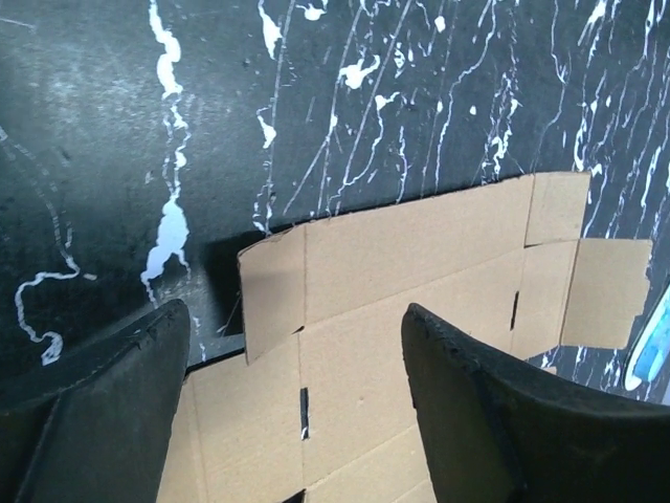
The surface at (84, 439) or the surface at (255, 400), which one's closer?
surface at (84, 439)
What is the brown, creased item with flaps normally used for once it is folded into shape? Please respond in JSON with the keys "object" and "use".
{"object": "cardboard box", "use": "holding and packaging items"}
How far is the sheet located at (409, 284) from me, looking through this camera in millimetres? No need to be exact. Leave out the unit.
237
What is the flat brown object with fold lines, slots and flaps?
An unfolded cardboard box
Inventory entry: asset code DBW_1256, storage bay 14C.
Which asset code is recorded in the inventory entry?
DBW_1256
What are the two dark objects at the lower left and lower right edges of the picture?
They are the fingers of the gripper.
